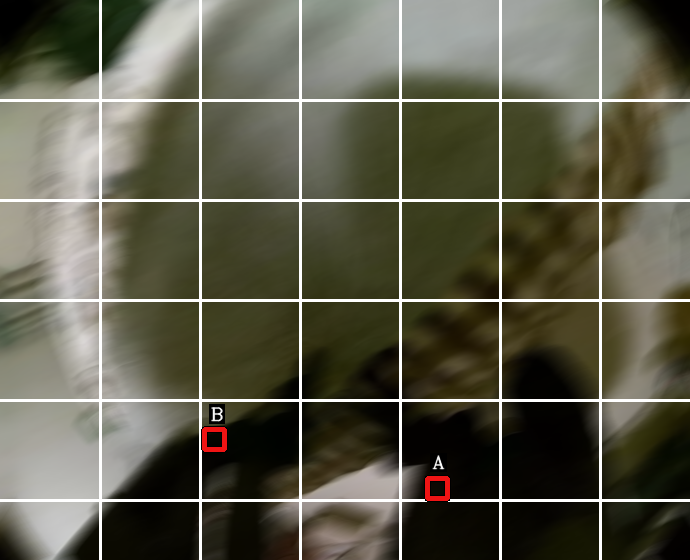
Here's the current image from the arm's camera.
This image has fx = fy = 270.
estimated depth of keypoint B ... 6.4cm
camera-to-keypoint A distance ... 5.0cm
